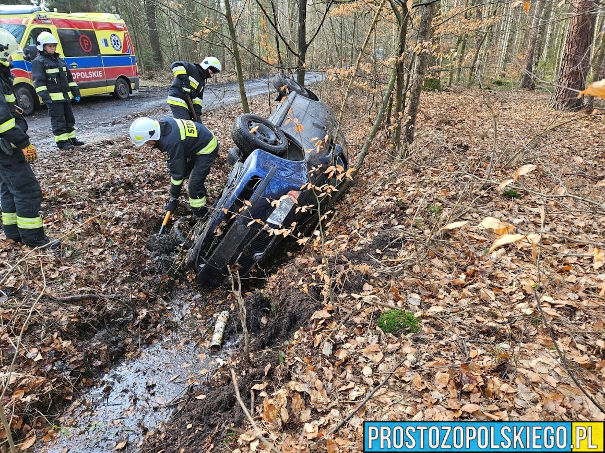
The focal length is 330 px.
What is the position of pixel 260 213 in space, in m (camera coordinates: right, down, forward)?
(-0.51, -0.16, 4.07)

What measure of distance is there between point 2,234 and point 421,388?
5.58 m

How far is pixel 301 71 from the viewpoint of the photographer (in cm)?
723

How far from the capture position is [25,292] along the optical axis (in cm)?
380

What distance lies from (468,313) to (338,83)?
1028cm

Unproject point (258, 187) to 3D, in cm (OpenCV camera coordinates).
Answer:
(-54, -48, 407)

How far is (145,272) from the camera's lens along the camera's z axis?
15.6ft

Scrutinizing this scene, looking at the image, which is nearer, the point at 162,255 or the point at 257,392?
the point at 257,392

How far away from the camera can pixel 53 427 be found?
3094 mm

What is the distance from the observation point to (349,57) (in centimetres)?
1183

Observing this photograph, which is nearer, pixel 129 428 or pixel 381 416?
pixel 381 416

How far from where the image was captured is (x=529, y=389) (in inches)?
89.1

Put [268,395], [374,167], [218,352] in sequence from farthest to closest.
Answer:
[374,167] → [218,352] → [268,395]

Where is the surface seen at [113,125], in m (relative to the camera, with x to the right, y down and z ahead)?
(-5.35, -2.86, 9.44)

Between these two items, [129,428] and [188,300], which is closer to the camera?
[129,428]

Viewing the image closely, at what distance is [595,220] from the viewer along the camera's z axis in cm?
391

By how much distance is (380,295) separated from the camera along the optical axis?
3.23 metres

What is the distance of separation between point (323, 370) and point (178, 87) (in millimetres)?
6171

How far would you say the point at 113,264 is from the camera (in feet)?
15.0

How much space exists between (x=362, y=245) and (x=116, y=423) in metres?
3.10

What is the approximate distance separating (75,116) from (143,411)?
1034cm

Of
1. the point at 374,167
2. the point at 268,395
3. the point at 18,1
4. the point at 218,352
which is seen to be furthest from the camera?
the point at 18,1

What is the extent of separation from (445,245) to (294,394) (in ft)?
7.40
